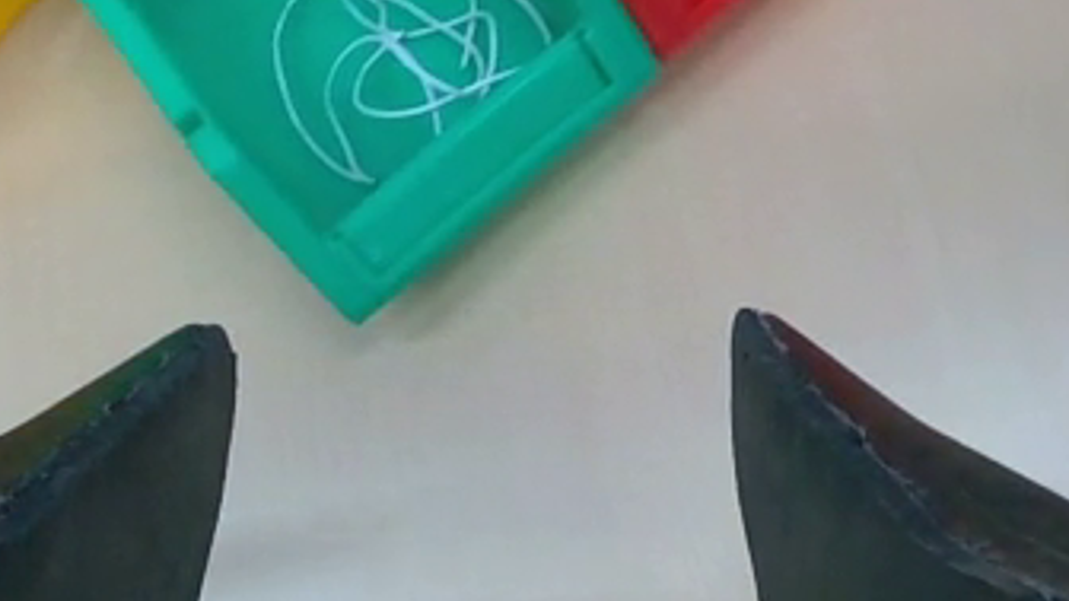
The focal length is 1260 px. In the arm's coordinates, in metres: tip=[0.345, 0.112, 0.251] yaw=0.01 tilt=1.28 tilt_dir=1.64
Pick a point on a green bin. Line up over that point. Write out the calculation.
Green bin: pixel (456, 198)
Going straight down, the gripper lands at: (680, 563)
Gap right in the image ≈ -0.054 m
Gap up in the image ≈ 0.101 m
Image right, in the arm's axes = (cos(yaw), sin(yaw)) = (cos(0.01), sin(0.01)) = (1.000, 0.010)
Image up, in the arm's axes = (-sin(yaw), cos(yaw)) = (-0.010, 1.000)
Move = gap right × image right + gap up × image up = -0.054 × (1.000, 0.010) + 0.101 × (-0.010, 1.000) = (-0.055, 0.100) m
Target = tip + move = (0.345, 0.112) + (-0.055, 0.100) = (0.290, 0.212) m
Distance to move = √((-0.055)² + 0.100²) = 0.114 m
Lined up before moving (within 0.02 m)? 0.114 ≥ 0.02, so no
